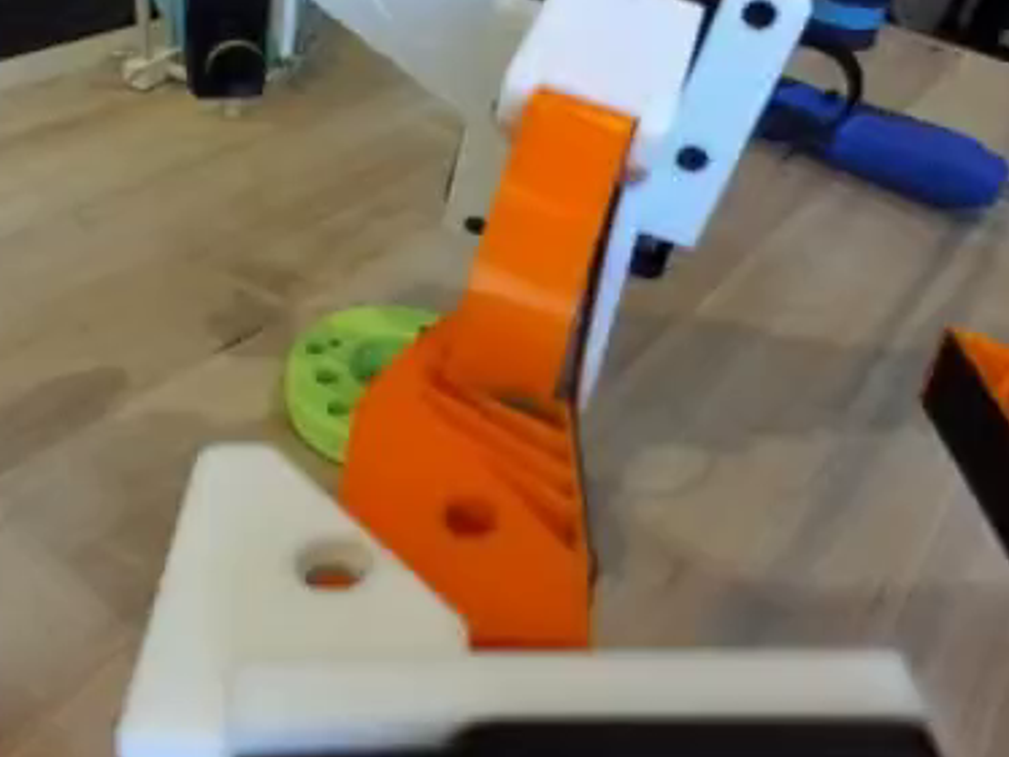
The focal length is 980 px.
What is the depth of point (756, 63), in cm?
22.9
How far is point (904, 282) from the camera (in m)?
0.56
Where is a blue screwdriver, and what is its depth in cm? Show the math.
Position in the image: (902, 152)
Endpoints: (889, 187), (912, 120)
Apparent span = √((912 - 889)² + (187 - 120)²) = 71 px
Real span ≈ 4.4 cm
Depth = focal length × real span / apparent span = 980 × 4.4 / 71 = 60.7 cm
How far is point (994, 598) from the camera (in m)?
0.38
